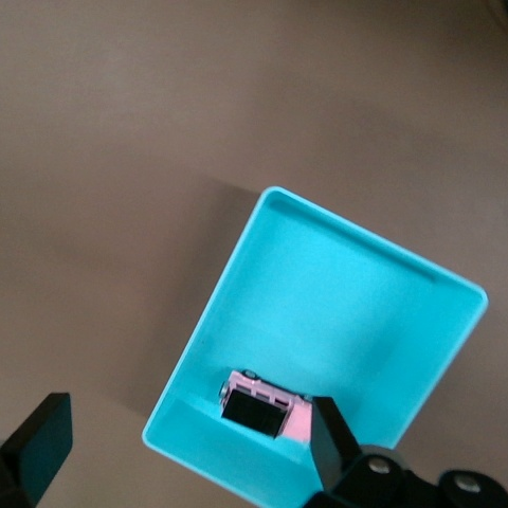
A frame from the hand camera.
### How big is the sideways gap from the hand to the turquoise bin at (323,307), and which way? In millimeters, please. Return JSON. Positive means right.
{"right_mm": 133}

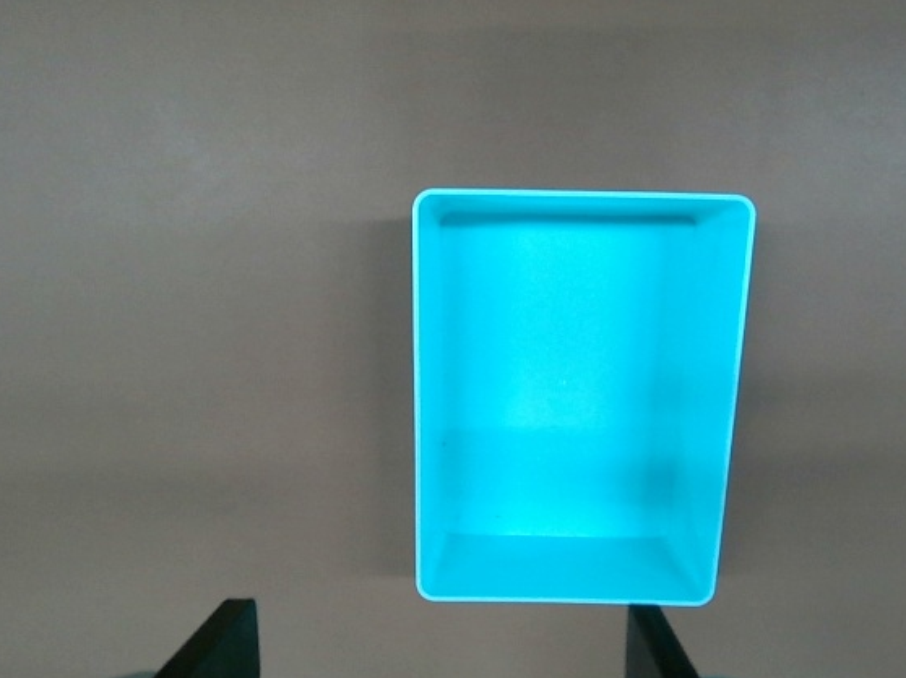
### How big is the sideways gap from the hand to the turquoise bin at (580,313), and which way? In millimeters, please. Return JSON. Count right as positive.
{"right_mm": 91}

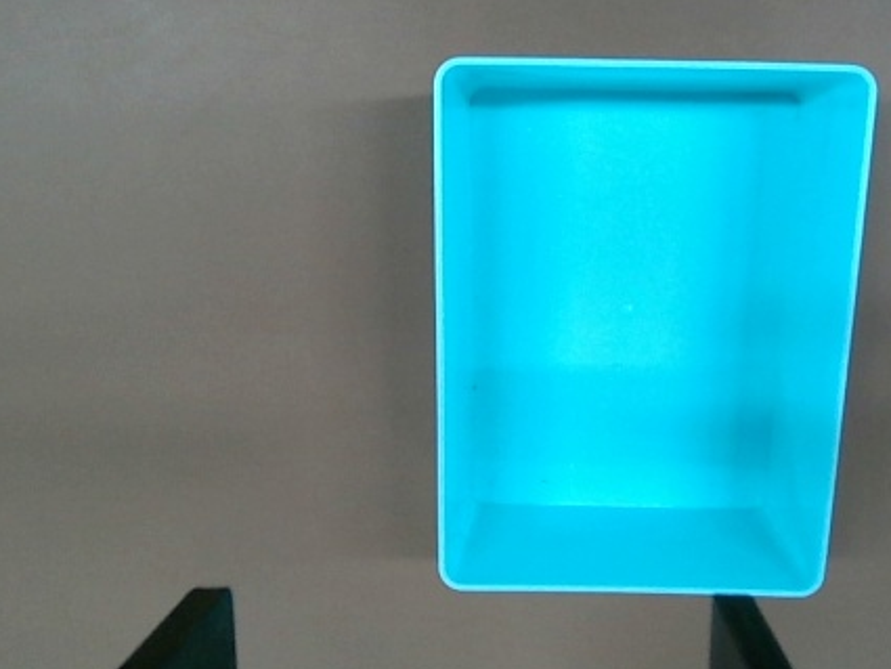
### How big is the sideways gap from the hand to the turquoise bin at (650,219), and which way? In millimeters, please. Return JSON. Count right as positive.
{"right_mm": 91}

